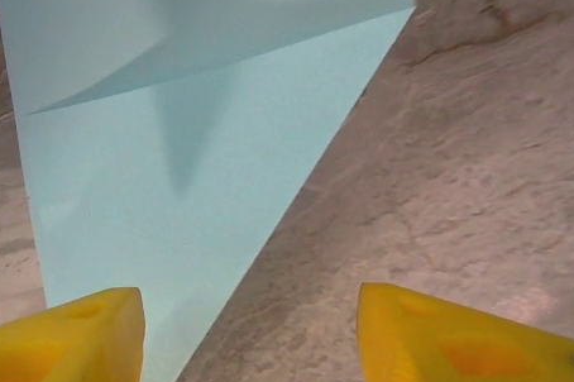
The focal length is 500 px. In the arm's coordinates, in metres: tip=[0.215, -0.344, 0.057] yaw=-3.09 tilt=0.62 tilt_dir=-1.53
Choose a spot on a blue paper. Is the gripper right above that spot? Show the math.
Blue paper: at (199, 24)
Spot straight below the gripper: (245, 284)
Error right in the picture ≈ -0.011 m
Error up in the picture ≈ 0.060 m
Picture right, in the arm's axes = (cos(yaw), sin(yaw)) = (cos(-3.09), sin(-3.09)) = (-0.999, -0.052)
Picture up, in the arm's axes = (-sin(yaw), cos(yaw)) = (0.052, -0.999)
Move = error right · picture right + error up · picture up = -0.011 · (-0.999, -0.052) + 0.060 · (0.052, -0.999) = (0.014, -0.059) m
Goal = tip + move = (0.215, -0.344) + (0.014, -0.059) = (0.229, -0.403) m
Length of the move = √(0.014² + (-0.059)²) = 0.061 m
Lined up (within 0.02 m)? 0.061 ≥ 0.02, so no
